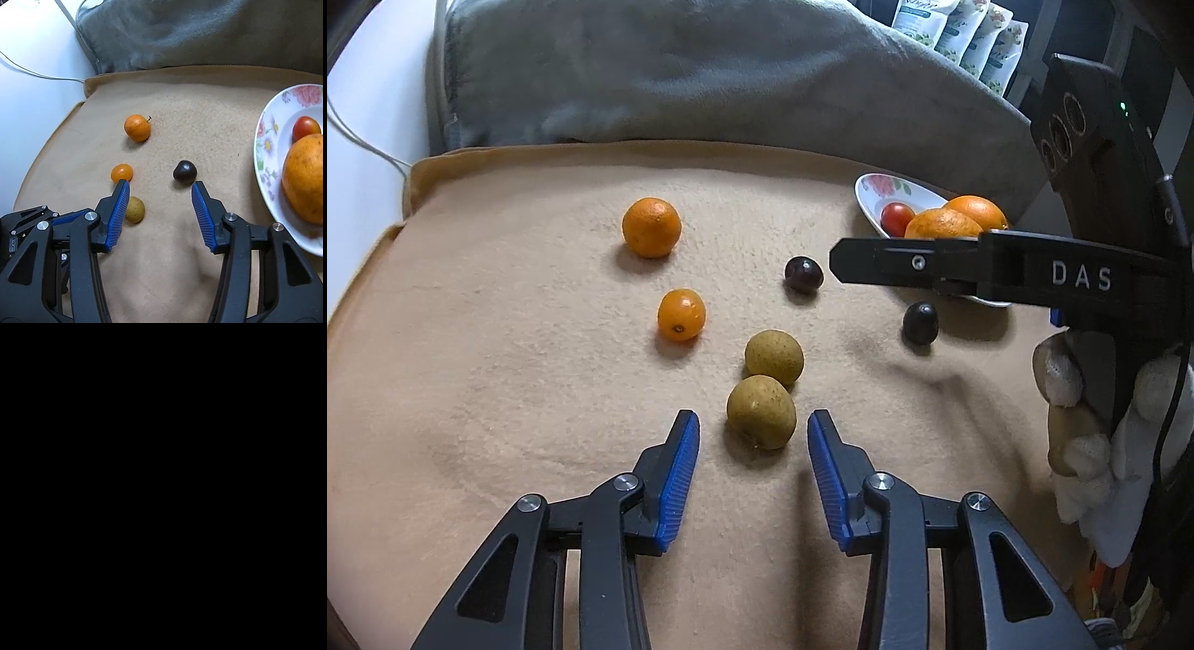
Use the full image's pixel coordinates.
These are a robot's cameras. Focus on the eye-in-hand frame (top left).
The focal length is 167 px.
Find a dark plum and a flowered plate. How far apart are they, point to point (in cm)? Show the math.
Dark plum: pixel (184, 172), depth ≈ 15.6 cm
Flowered plate: pixel (269, 144), depth ≈ 12.6 cm
Difference in the image plane ≈ 7.9 cm
Depth difference = 15.6 - 12.6 = 3.0 cm
Straight-line distance = √(difference in the image plane² + depth difference²) = √(7.9² + 3.0²) = 8.5 cm
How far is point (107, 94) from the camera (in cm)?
36.3
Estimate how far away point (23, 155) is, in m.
0.301
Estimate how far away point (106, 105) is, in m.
0.335
